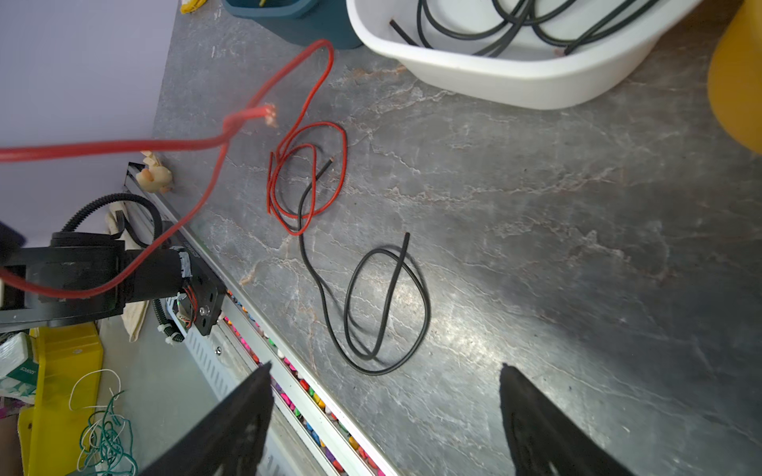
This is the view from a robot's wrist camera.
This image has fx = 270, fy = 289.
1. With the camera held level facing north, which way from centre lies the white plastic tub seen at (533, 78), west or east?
East.
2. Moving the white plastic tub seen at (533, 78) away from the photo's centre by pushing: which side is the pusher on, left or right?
Left.
